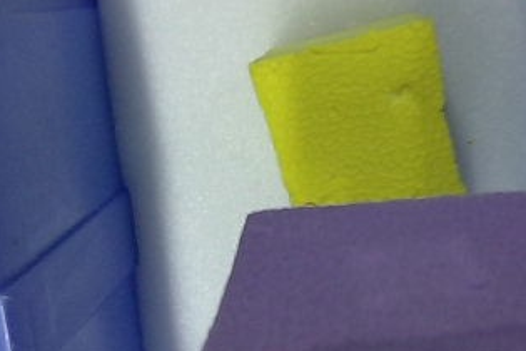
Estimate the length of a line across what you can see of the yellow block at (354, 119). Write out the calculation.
Actual size ≈ 5.6 cm
Edge pixels: (271, 135), (444, 102)
Size in pixels = √((444 - 271)² + (135 - 102)²) = 176 px
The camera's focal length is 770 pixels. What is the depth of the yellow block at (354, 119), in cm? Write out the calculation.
Distance = focal length · actual size / size in pixels = 770 · 5.6 / 176 = 24.5 cm
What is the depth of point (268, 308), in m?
0.117
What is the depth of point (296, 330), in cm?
11.0
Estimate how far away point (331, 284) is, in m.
0.121
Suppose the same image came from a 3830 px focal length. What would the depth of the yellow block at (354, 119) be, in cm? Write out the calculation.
Distance = focal length · actual size / size in pixels = 3830 · 5.6 / 176 = 121.9 cm
